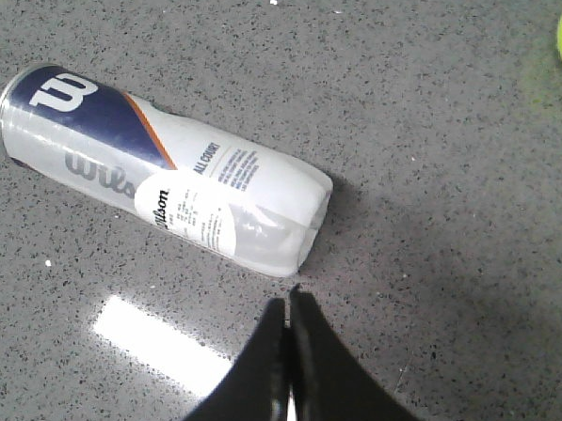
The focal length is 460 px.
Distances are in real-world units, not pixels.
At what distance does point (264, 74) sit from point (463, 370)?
0.249 metres

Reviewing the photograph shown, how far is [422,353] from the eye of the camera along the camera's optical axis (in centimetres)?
29.7

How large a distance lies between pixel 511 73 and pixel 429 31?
0.067 meters

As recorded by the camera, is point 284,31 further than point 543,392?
Yes

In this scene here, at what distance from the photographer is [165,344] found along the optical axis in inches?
12.49

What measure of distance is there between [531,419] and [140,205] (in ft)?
0.879

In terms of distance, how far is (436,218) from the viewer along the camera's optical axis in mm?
315

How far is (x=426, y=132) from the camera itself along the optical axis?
331 mm

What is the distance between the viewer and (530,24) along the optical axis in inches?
13.39

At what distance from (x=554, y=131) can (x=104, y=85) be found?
30.4 centimetres

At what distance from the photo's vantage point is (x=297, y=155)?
1.108 feet

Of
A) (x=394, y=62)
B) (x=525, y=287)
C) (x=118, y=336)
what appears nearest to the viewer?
(x=525, y=287)

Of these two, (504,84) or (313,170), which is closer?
(313,170)

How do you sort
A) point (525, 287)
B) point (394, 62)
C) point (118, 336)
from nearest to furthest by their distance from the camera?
1. point (525, 287)
2. point (118, 336)
3. point (394, 62)

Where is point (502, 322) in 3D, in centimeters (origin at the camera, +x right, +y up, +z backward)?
(14.0, -7.1, -29.6)

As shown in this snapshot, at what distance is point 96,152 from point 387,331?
21.3cm

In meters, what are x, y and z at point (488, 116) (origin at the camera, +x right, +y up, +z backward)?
(0.146, 0.066, -0.328)

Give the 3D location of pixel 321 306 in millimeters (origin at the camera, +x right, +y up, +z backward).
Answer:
(27, -64, -311)

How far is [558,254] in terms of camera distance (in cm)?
30.2

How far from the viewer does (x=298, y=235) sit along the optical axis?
0.258 meters

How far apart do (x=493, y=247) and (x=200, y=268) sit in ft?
0.651

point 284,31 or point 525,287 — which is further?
point 284,31

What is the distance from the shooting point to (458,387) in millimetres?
290
